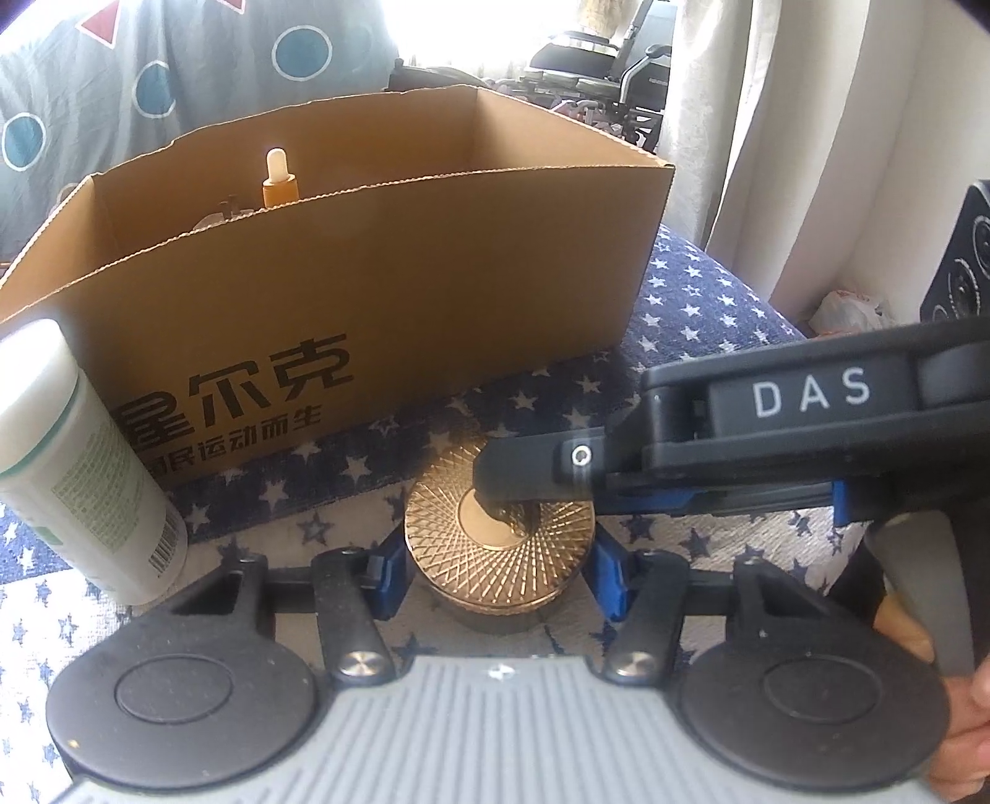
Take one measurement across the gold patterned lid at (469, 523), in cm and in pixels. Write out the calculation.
True size ≈ 5.2 cm
Edge pixels: (411, 491), (570, 579)
Size in the image = √((570 − 411)² + (579 − 491)²) = 182 px
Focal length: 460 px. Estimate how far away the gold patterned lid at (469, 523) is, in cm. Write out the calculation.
Depth = focal length × true size ÷ size in the image = 460 × 5.2 ÷ 182 = 13.1 cm
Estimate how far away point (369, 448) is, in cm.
20.8
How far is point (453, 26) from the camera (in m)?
1.365
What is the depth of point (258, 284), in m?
0.139
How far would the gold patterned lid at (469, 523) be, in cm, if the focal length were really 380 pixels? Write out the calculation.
Depth = focal length × true size ÷ size in the image = 380 × 5.2 ÷ 182 = 10.9 cm
